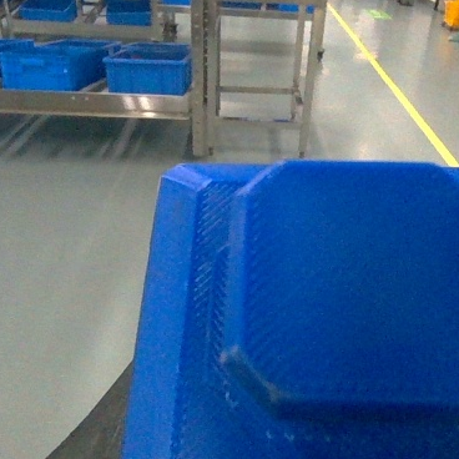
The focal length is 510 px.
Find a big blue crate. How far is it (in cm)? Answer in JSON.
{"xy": [170, 76], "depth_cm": 218.9}
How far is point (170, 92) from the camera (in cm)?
222.1
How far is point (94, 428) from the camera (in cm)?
7.2
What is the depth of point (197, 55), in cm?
222.9
